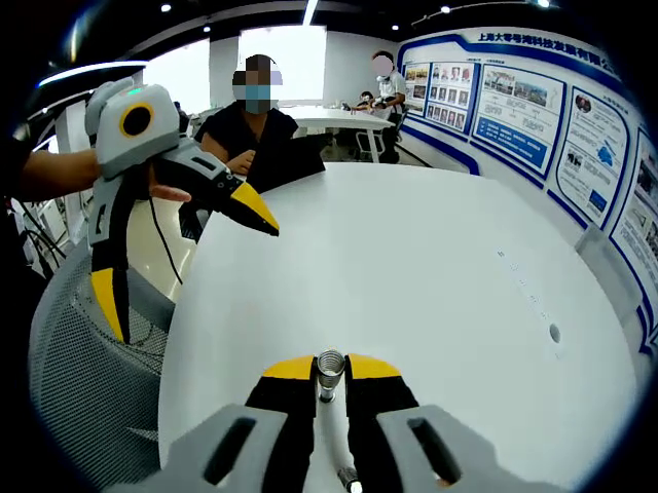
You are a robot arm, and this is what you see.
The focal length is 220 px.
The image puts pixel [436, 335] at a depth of 23.3 cm.
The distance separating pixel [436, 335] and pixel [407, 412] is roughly 21.6 cm.
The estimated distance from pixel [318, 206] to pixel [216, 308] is 28.5 cm.
